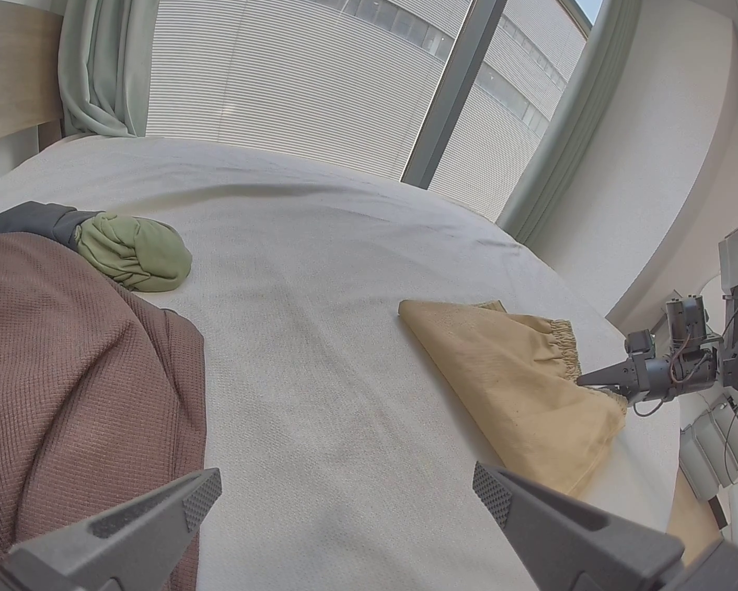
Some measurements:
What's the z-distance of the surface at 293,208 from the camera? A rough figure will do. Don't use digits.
nineteen inches
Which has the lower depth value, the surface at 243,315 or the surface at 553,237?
the surface at 243,315
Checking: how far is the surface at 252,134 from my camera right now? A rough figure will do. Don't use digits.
forty inches
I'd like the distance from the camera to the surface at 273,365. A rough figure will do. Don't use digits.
eight inches
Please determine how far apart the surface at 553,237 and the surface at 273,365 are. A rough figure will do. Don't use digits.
eighty-five inches
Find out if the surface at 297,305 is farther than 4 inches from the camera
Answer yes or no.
yes
